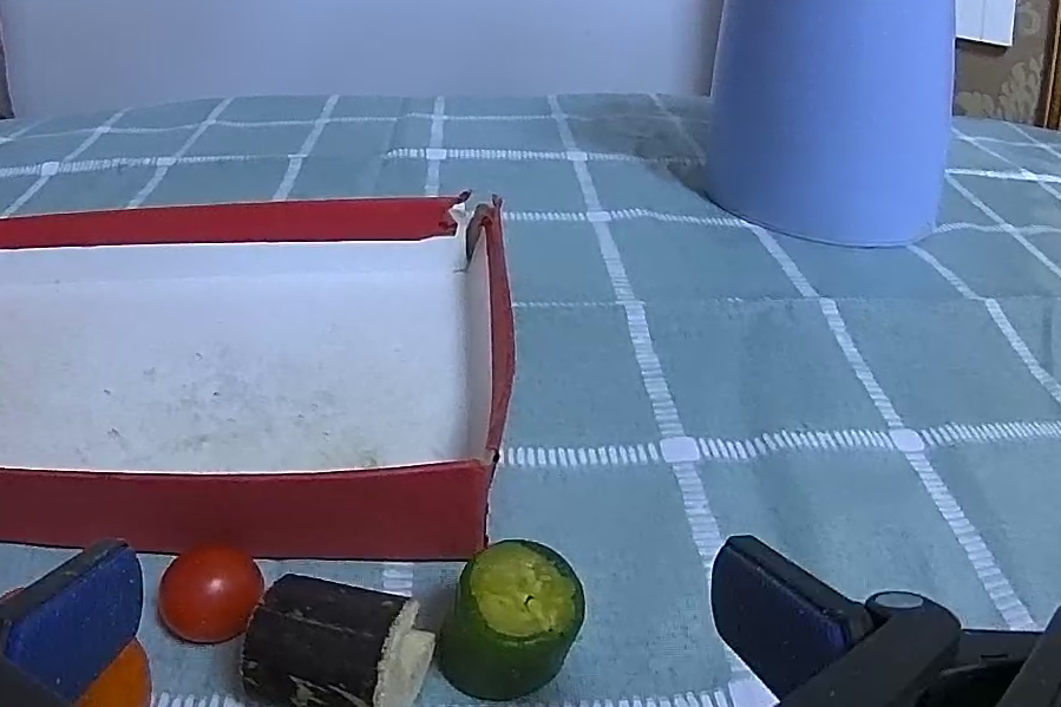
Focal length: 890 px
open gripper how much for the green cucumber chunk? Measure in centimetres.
approx. 3 centimetres

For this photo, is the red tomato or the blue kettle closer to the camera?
the red tomato

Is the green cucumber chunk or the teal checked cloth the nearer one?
the green cucumber chunk

